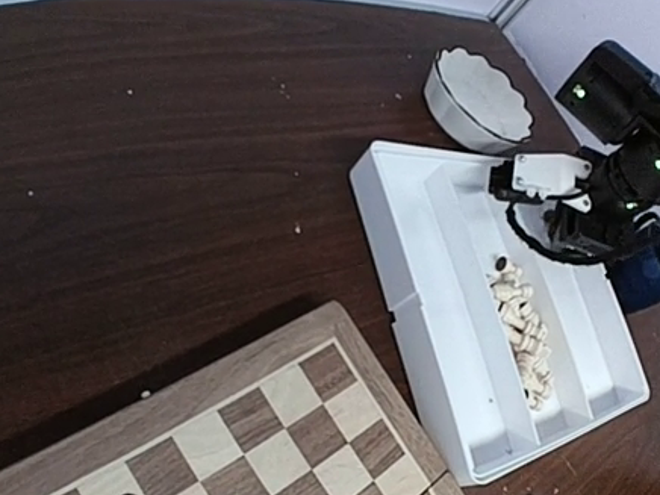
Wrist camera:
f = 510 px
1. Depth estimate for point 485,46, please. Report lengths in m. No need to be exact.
0.69 metres
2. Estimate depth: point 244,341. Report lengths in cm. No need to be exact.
33 centimetres
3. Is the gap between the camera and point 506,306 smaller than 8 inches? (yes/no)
no
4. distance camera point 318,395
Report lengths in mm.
308 millimetres
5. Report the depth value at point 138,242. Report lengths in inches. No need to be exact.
13 inches
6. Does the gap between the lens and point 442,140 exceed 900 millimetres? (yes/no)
no
